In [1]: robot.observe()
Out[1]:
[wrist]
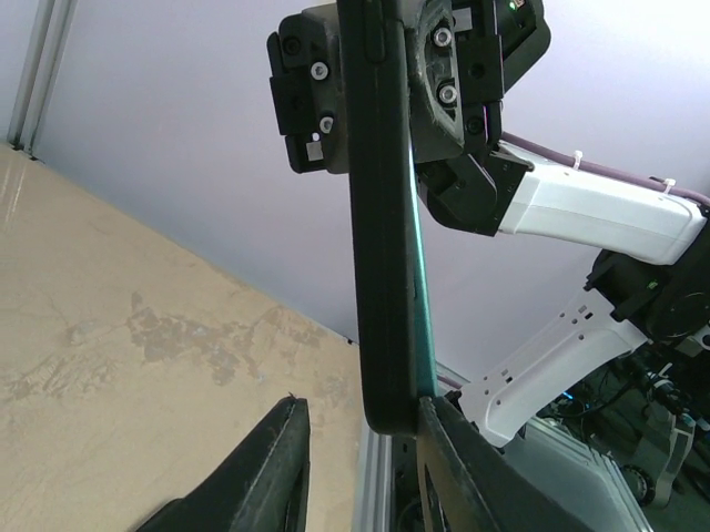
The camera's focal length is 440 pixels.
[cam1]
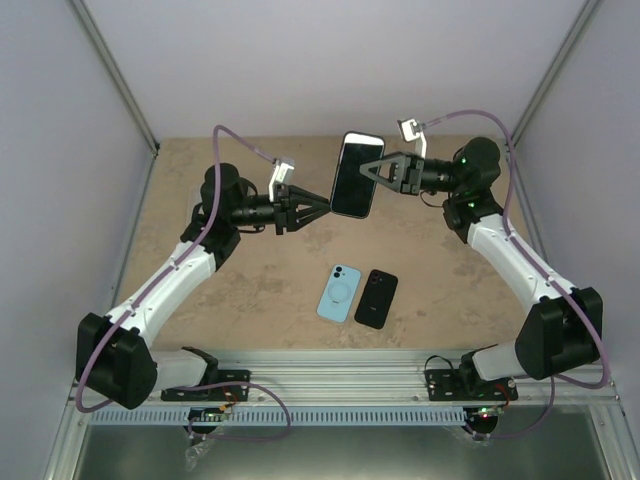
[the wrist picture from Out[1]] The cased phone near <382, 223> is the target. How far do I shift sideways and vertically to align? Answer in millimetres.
right: 4, up: 40

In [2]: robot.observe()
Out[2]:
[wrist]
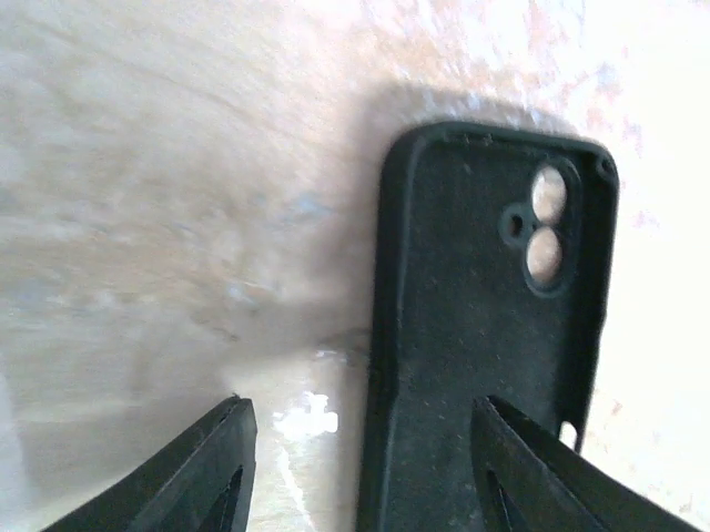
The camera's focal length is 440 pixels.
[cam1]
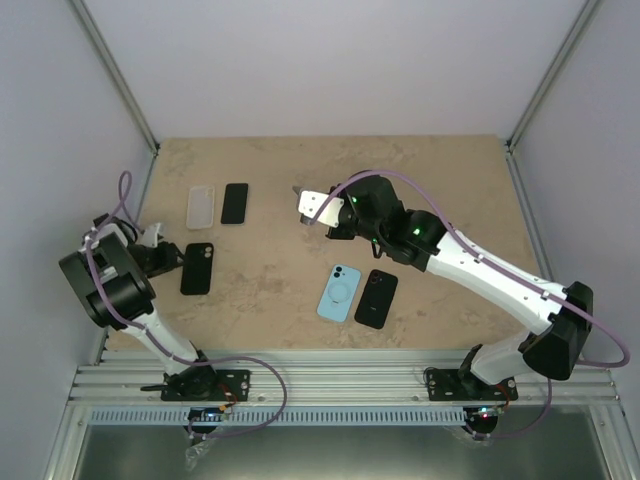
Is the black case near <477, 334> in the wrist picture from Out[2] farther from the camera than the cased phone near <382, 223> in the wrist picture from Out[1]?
yes

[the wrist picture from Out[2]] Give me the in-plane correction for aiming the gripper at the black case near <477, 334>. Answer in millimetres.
right: 32, up: 2

